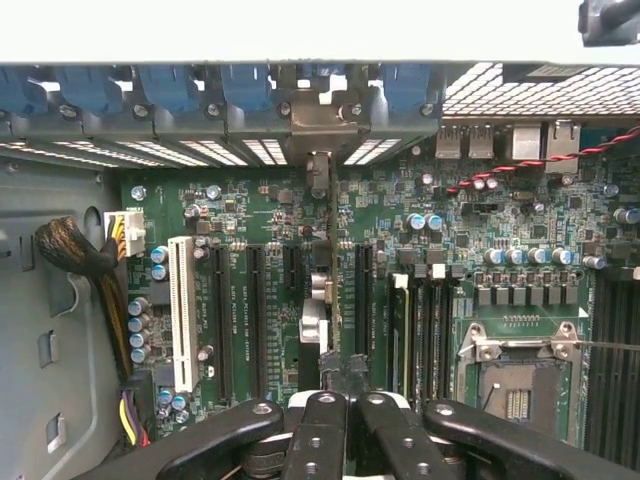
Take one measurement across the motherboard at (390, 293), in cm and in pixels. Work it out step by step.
Real size ≈ 27.3 cm
Endpoints: (128, 287), (594, 299)
Size in the image = √((594 − 128)² + (299 − 287)²) = 466 px
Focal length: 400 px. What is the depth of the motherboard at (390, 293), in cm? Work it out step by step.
Depth = focal length × real size / size in the image = 400 × 27.3 / 466 = 23.4 cm
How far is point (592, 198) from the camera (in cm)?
22.6
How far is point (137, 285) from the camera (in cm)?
22.3
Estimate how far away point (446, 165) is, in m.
0.220
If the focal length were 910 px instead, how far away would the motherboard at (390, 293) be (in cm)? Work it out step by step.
Depth = focal length × real size / size in the image = 910 × 27.3 / 466 = 53.3 cm
